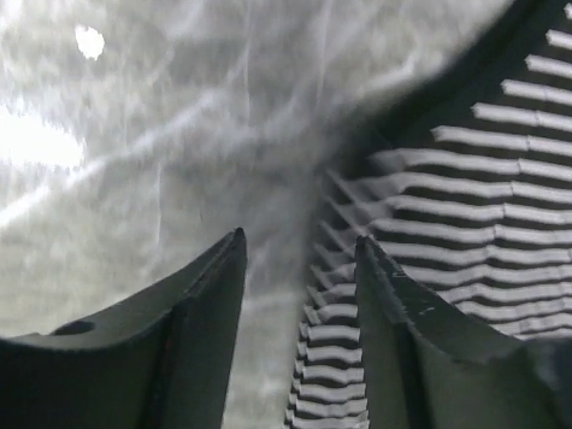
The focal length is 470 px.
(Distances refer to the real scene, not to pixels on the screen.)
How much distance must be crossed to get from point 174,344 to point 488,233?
149mm

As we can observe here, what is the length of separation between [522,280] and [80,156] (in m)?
0.185

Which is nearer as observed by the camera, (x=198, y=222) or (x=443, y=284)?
(x=198, y=222)

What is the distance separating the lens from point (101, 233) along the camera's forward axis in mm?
153

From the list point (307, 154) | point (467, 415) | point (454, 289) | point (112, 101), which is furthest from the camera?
point (454, 289)

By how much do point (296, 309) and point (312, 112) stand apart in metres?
0.077

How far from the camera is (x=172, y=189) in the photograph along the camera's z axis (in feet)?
0.497

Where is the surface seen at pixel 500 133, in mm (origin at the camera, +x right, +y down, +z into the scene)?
(80, -30, 169)

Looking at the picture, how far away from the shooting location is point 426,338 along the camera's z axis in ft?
0.229

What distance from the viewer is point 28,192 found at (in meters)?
0.142

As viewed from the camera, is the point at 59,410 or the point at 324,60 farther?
the point at 324,60

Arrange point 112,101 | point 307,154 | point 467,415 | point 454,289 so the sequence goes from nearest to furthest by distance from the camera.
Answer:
point 467,415, point 112,101, point 307,154, point 454,289

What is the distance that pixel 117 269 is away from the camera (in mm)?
160

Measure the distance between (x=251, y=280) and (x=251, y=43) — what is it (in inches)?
3.24

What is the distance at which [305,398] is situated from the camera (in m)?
0.207

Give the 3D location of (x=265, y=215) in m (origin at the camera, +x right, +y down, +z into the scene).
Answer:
(-0.007, 0.000, 0.163)

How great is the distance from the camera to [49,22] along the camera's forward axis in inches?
4.86

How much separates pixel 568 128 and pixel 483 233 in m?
0.053

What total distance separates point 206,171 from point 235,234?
2.3cm

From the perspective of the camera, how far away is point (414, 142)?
163 millimetres

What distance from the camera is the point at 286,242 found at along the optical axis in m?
0.170

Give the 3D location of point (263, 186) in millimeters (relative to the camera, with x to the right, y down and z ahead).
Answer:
(-7, -10, 158)
